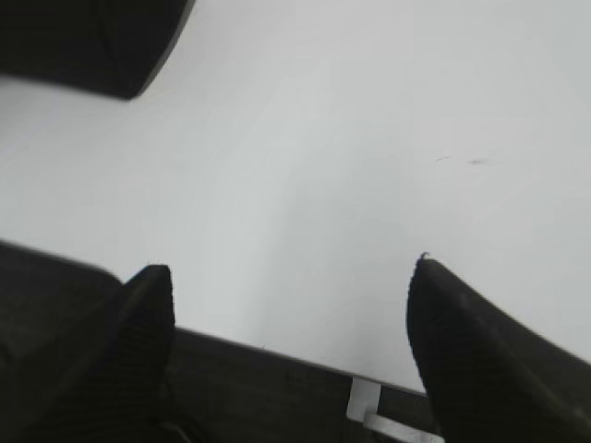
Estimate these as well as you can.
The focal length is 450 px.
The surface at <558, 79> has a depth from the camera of 39.2 cm.
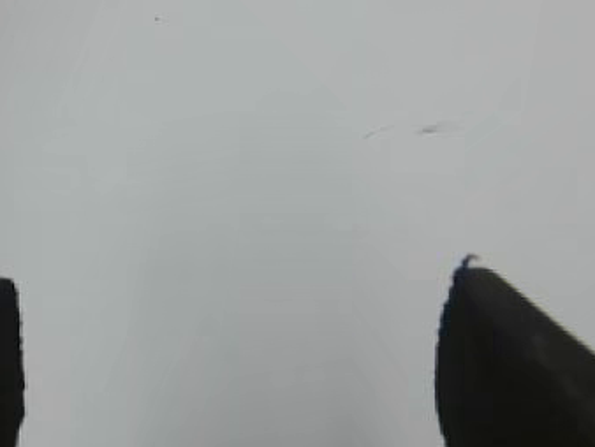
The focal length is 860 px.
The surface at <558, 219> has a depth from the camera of 38.5 cm.
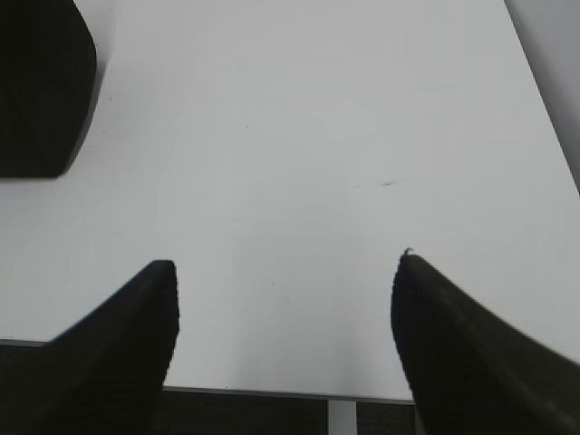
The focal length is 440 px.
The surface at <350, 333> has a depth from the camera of 32.5 cm.
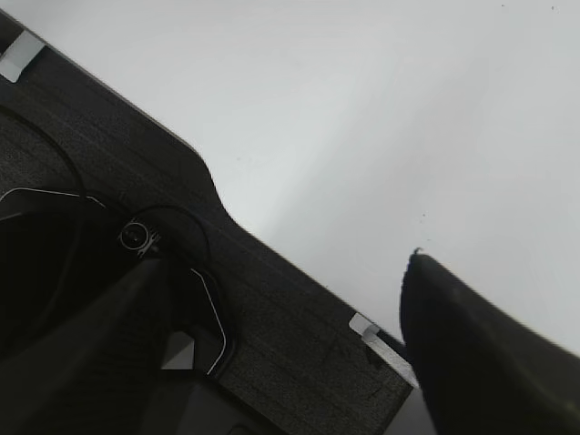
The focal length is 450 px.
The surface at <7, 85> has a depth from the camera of 106.4 cm.
